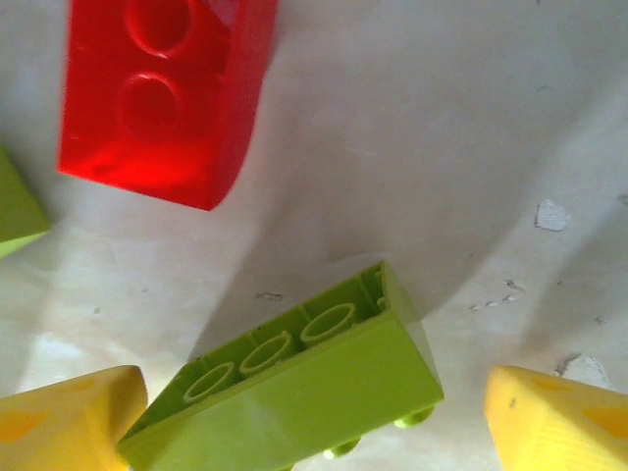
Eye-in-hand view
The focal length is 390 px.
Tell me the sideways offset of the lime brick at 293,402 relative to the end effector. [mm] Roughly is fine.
left 5 mm
